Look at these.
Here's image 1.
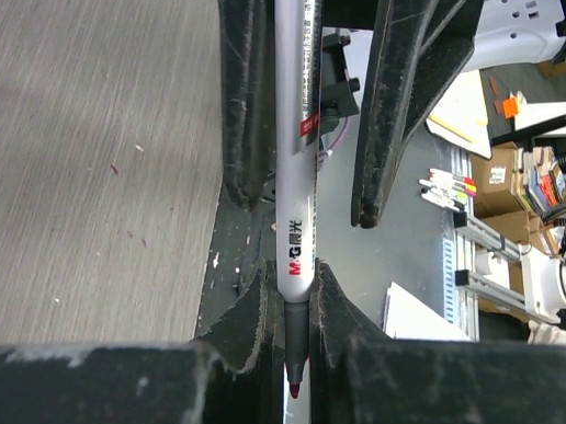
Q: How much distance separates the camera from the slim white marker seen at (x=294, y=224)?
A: From the viewpoint of this photo, the slim white marker seen at (x=294, y=224) is 108 millimeters away.
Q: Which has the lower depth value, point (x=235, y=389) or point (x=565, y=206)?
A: Looking at point (x=235, y=389) and point (x=565, y=206), the camera sits closer to point (x=235, y=389).
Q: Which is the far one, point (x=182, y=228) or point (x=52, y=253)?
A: From the camera's viewpoint, the farther of point (x=182, y=228) and point (x=52, y=253) is point (x=182, y=228).
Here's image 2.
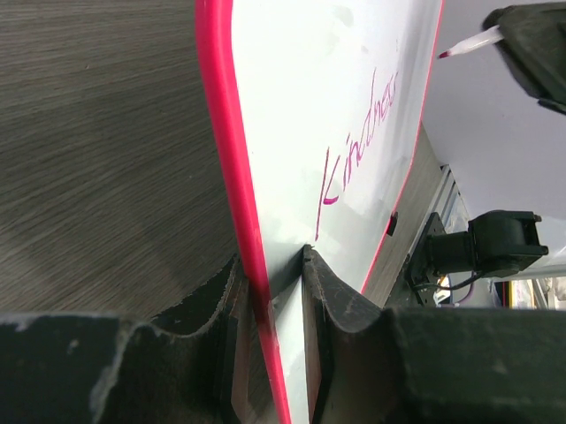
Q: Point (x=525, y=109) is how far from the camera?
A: Relative to the camera, point (x=525, y=109) sits at a depth of 651 millimeters.
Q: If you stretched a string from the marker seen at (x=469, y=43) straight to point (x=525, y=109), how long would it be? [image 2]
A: Straight-line distance, the marker seen at (x=469, y=43) to point (x=525, y=109): 545 millimeters.
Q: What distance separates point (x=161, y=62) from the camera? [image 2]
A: The scene depth at point (x=161, y=62) is 261 millimeters.
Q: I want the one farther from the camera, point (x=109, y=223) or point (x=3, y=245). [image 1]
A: Out of point (x=109, y=223) and point (x=3, y=245), the one further from the camera is point (x=109, y=223).
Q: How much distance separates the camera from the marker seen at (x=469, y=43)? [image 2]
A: Along the camera's viewing axis, the marker seen at (x=469, y=43) is 229 millimeters out.
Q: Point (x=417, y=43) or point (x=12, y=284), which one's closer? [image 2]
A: Between point (x=12, y=284) and point (x=417, y=43), the lens is nearest to point (x=12, y=284).
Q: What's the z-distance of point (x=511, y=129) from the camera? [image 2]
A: Point (x=511, y=129) lies at roughly 678 millimeters from the camera.
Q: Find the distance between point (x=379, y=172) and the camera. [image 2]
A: Point (x=379, y=172) is at a depth of 276 millimeters.
